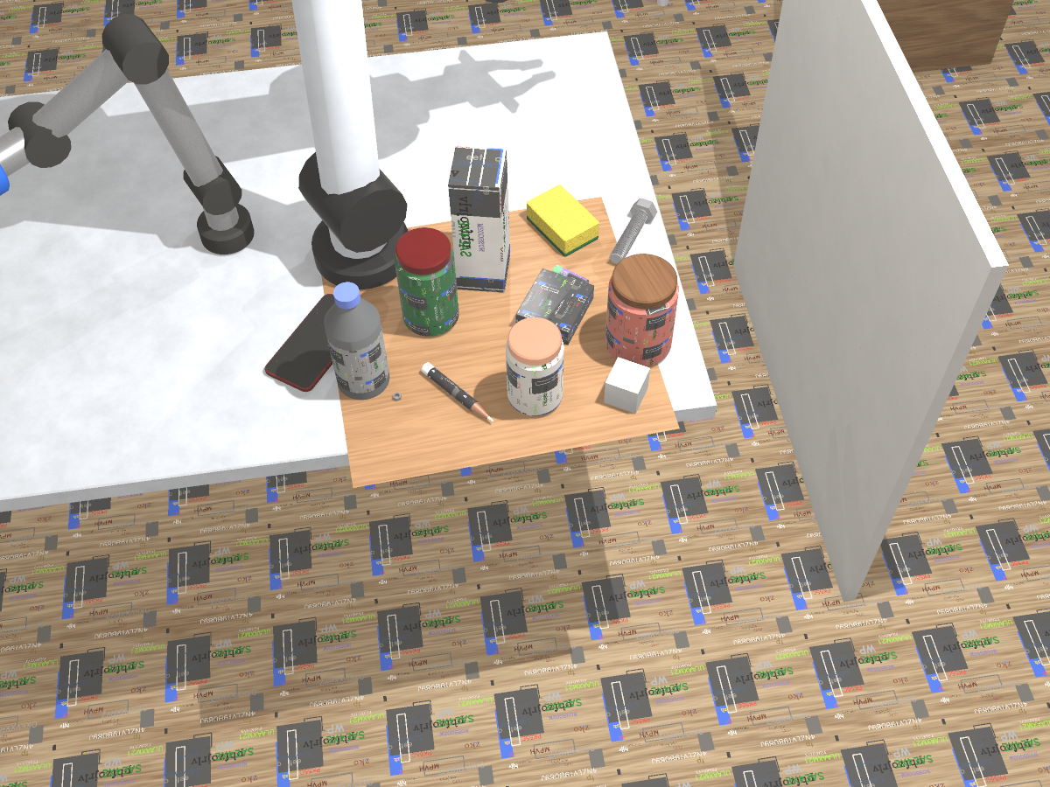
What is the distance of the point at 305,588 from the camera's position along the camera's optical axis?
211.3 centimetres

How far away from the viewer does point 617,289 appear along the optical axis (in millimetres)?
1498

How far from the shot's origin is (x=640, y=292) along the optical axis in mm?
1494

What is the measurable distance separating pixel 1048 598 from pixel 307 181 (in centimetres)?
139.5

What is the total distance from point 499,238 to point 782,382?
2.875 feet

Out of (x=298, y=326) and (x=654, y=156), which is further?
(x=654, y=156)

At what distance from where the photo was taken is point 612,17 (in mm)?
2976

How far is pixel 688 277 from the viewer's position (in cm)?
250.3

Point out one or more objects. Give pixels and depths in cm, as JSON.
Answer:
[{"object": "box", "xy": [479, 218], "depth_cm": 155.3}, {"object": "bolt", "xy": [638, 219], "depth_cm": 170.7}]

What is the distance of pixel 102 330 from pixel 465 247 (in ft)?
1.61

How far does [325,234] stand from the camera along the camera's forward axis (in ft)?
5.53

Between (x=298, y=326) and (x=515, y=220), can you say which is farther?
(x=515, y=220)

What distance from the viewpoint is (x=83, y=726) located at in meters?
1.98

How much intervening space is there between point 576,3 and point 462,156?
162.2cm

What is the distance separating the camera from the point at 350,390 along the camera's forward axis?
1.55 meters

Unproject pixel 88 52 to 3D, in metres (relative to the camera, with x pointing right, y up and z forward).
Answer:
(-1.022, 0.799, 2.925)

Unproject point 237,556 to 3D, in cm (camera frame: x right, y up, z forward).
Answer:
(-49.5, -28.1, 215.0)

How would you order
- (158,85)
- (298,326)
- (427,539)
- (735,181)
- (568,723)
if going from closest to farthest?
(158,85) < (298,326) < (568,723) < (427,539) < (735,181)
